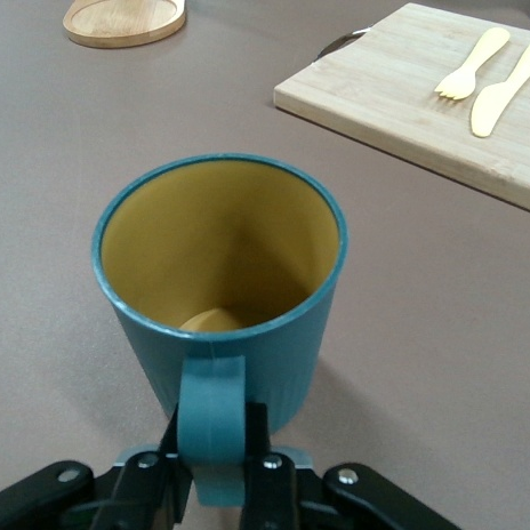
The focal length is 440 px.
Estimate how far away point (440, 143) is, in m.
0.309
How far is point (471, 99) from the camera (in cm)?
34.2
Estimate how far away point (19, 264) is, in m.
0.270
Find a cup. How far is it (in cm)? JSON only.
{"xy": [219, 248], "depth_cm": 20.4}
